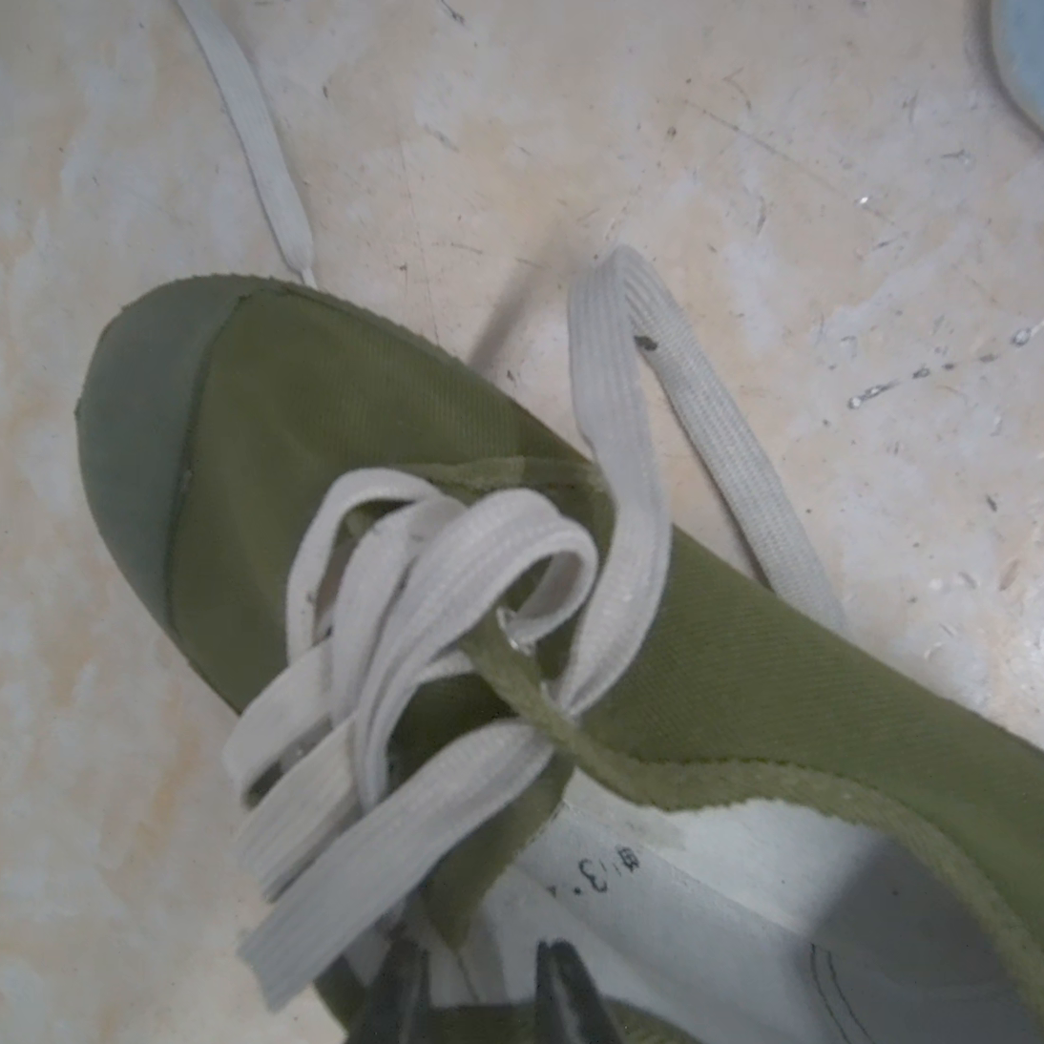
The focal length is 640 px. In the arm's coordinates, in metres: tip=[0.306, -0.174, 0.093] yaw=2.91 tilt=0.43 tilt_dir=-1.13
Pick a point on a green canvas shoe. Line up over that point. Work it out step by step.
Green canvas shoe: pixel (559, 736)
Going straight down, the gripper lands at: (462, 962)
Gap right in the picture ≈ 0.014 m
Gap up in the picture ≈ 0.035 m
Picture right, in the arm's axes = (cos(yaw), sin(yaw)) = (cos(2.91), sin(2.91)) = (-0.973, 0.230)
Picture up, in the arm's axes = (-sin(yaw), cos(yaw)) = (-0.230, -0.973)
Move = gap right × picture right + gap up × picture up = 0.014 × (-0.973, 0.230) + 0.035 × (-0.230, -0.973) = (-0.022, -0.031) m
New position = tip + move = (0.306, -0.174) + (-0.022, -0.031) = (0.284, -0.205) m
Length of the move = √((-0.022)² + (-0.031)²) = 0.038 m
Lined up before the move (within 0.02 m)? 0.038 ≥ 0.02, so no
